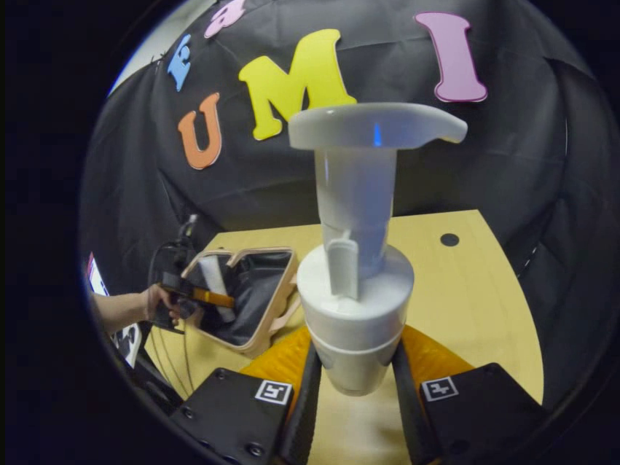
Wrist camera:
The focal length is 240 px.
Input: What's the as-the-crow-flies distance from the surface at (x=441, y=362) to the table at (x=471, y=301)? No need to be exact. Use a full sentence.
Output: Taking depth into account, the surface at (x=441, y=362) and the table at (x=471, y=301) are 45 cm apart.
